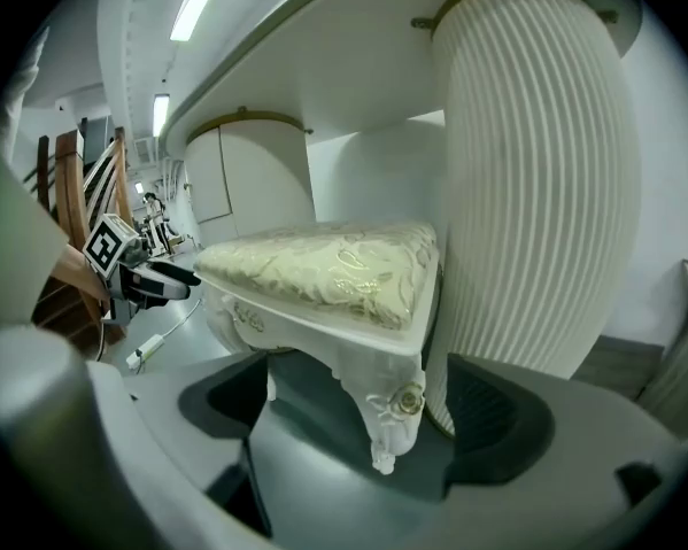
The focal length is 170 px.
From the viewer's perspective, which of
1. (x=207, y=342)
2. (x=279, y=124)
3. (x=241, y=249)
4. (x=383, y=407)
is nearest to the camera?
(x=383, y=407)

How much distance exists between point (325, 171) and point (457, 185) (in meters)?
0.614

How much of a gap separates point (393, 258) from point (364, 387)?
0.095 m

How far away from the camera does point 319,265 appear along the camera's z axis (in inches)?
4.56

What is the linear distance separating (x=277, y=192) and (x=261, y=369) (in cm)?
46.3

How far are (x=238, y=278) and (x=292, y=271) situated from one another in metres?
0.078

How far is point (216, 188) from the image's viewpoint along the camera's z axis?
35.9 cm

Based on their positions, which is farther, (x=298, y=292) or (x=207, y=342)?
(x=207, y=342)

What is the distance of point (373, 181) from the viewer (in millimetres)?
602

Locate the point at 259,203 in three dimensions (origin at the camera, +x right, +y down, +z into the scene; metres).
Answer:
(-0.222, -0.183, 0.408)

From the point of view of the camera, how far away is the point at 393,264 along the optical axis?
10.9 centimetres

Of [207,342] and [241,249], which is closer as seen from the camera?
[241,249]

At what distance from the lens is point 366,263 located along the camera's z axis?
0.109m

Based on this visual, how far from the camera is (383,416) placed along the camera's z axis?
0.357 ft

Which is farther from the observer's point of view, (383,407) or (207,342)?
(207,342)

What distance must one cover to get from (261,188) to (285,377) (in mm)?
550

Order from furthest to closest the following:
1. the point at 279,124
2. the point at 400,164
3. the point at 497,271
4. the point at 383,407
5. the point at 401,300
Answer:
the point at 400,164 → the point at 279,124 → the point at 497,271 → the point at 383,407 → the point at 401,300

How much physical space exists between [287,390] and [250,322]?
383mm

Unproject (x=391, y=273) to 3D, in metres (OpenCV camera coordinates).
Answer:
(0.028, -0.001, 0.102)

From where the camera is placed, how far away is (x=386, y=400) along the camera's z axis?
0.348ft

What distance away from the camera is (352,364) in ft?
0.371

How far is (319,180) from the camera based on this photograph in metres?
0.665

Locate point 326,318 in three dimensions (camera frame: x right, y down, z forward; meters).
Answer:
(-0.011, 0.027, 0.104)
